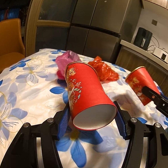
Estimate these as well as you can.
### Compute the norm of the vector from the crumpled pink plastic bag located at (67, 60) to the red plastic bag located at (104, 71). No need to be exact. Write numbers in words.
Thirteen centimetres.

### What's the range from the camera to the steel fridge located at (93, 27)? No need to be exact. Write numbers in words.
Eighty-three centimetres.

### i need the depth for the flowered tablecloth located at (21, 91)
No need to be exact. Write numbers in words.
Seventeen centimetres.

